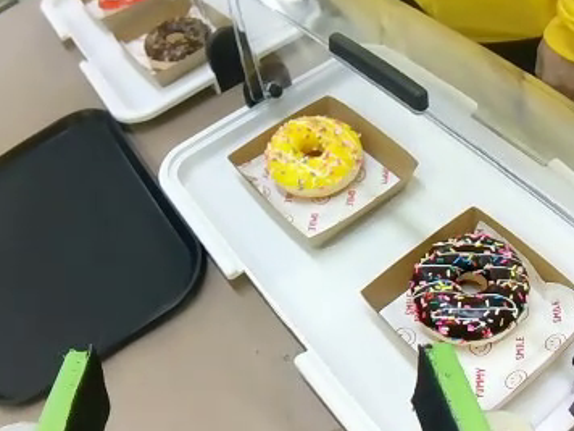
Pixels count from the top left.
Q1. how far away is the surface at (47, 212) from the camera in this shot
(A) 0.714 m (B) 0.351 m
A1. A

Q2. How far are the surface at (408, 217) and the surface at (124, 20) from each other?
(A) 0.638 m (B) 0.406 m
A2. A

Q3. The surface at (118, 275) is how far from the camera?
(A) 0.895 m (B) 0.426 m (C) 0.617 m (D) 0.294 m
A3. C

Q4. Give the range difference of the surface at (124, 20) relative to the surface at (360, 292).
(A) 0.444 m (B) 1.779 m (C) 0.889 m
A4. A

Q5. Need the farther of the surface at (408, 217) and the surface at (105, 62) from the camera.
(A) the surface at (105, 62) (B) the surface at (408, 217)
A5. A

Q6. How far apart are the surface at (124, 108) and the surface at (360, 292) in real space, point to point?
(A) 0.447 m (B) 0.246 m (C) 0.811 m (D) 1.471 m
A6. A

